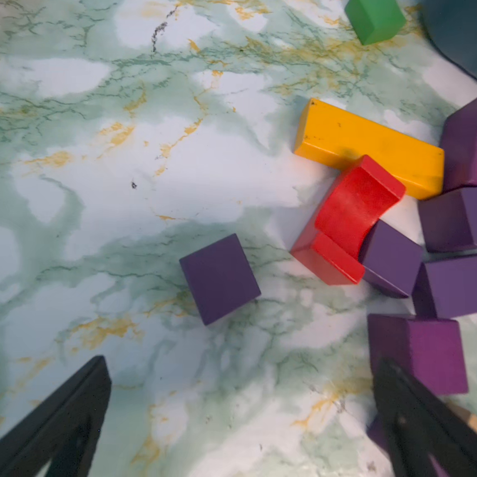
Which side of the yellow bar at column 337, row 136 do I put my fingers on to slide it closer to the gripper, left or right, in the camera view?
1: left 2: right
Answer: 2
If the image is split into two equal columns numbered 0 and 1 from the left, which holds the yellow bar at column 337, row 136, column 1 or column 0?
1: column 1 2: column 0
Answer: 1
